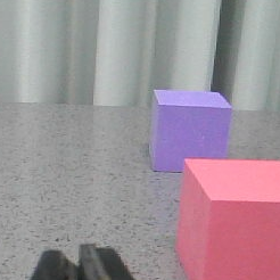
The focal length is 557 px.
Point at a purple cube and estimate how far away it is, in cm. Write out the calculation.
Position in the image: (189, 131)
Endpoints: (152, 130), (229, 133)
Span in pixels = sqrt((229 - 152)**2 + (133 - 130)**2) = 77 px
Actual span ~ 6.4 cm
Depth = focal length * actual span / span in pixels = 557 * 6.4 / 77 = 46.3 cm
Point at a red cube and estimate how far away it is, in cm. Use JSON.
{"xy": [252, 234], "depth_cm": 27.7}
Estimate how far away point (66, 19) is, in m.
0.70
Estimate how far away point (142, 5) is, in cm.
68.2
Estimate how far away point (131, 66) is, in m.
0.70
